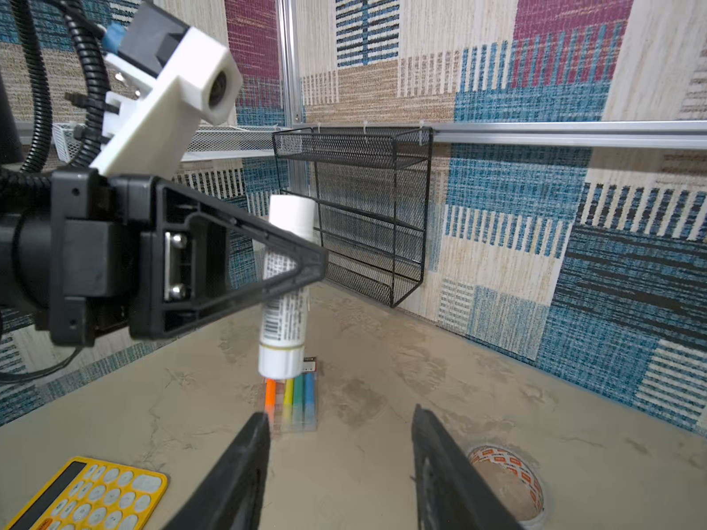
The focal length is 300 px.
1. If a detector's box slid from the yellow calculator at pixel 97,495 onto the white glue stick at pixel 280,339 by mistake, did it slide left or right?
right
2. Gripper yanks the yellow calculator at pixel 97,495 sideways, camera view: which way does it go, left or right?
right
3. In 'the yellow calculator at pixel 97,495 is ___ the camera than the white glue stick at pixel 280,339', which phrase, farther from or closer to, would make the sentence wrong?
closer to
